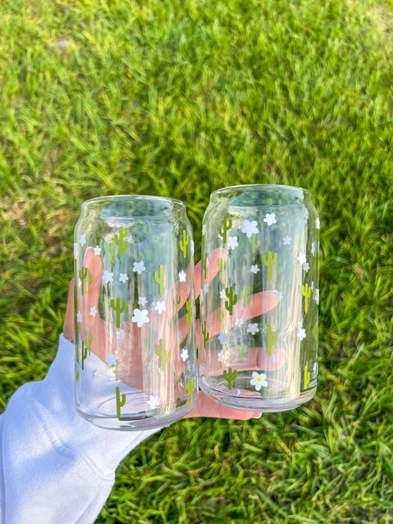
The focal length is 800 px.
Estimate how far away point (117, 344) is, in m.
0.464
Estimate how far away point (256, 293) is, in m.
0.470
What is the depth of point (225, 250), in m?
0.477
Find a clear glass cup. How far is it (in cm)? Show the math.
Location: (134, 313)
Edge pixels: (133, 195), (136, 429)
Size in pixels = sqrt((136 - 133)^2 + (429 - 195)^2) = 234 px
True size ≈ 13.6 cm
Distance from the camera = focal length * true size / size in pixels = 800 * 13.6 / 234 = 46.5 cm
